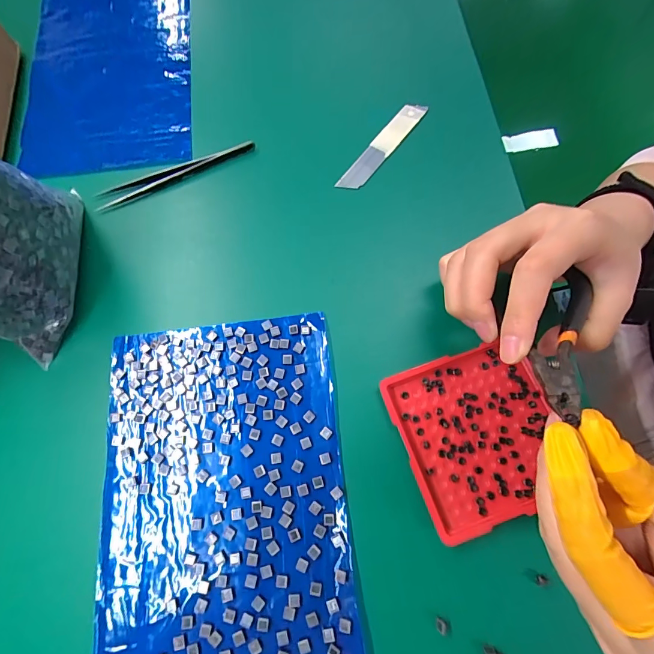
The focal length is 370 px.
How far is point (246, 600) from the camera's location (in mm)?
212

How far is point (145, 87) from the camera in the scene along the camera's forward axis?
328 mm

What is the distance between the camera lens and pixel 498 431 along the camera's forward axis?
232 mm

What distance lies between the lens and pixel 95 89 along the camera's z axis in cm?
32.8

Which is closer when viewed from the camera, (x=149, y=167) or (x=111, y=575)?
(x=111, y=575)

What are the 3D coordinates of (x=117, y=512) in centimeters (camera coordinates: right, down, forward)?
(-12.9, 11.4, 22.9)

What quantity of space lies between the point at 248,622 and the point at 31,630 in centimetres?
17.8

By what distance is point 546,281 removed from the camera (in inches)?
6.75

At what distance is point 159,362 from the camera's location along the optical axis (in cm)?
25.5

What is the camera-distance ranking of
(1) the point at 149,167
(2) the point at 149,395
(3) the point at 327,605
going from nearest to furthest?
(3) the point at 327,605, (2) the point at 149,395, (1) the point at 149,167

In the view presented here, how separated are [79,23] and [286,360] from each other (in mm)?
384

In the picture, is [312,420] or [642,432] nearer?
[312,420]

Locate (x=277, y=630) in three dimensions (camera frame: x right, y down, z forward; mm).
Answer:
(-28, 169, 207)

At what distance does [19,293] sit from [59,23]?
0.998ft

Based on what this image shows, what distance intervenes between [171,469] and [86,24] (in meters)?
0.41

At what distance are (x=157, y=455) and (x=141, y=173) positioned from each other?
219mm

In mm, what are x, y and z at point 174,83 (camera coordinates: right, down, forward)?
(-136, -217, 331)

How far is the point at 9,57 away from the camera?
1.071 ft

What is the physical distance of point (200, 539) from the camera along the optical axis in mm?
223

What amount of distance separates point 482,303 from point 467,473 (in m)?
0.11

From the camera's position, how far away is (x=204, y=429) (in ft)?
0.79

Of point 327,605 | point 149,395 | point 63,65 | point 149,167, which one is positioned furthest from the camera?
point 63,65

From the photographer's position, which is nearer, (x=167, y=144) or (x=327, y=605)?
(x=327, y=605)
